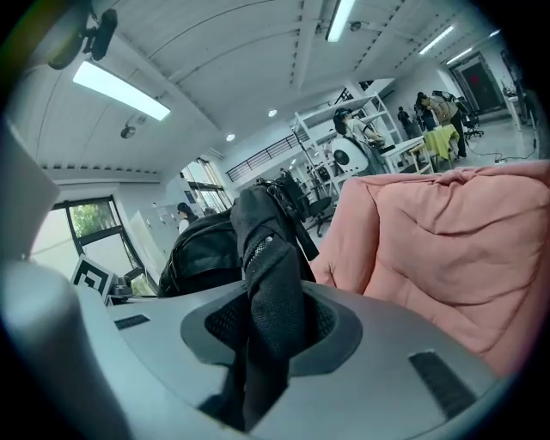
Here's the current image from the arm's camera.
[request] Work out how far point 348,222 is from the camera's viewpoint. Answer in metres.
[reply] roughly 0.35 meters
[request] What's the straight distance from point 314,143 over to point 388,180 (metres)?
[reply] roughly 1.99 meters
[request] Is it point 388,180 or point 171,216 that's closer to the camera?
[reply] point 388,180
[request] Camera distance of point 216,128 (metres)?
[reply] roughly 2.14 meters
